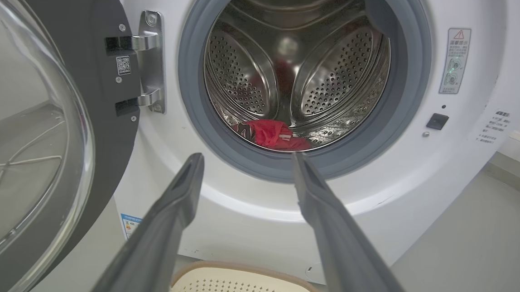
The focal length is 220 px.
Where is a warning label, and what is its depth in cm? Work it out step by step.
Position in the image: (458, 34)
Opposite edges: (450, 93), (460, 28)
Apparent span = √((460 − 450)² + (93 − 28)²) = 66 px
Real span ≈ 7.9 cm
Distance = focal length × real span ÷ apparent span = 220 × 7.9 ÷ 66 = 26.3 cm
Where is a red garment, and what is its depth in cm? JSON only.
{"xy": [273, 137], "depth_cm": 48.8}
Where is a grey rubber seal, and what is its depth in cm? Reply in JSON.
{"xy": [396, 11], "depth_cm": 24.4}
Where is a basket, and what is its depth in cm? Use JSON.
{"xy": [216, 288], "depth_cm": 45.9}
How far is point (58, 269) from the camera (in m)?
0.514
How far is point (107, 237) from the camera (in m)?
0.595
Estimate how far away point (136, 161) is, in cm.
39.5
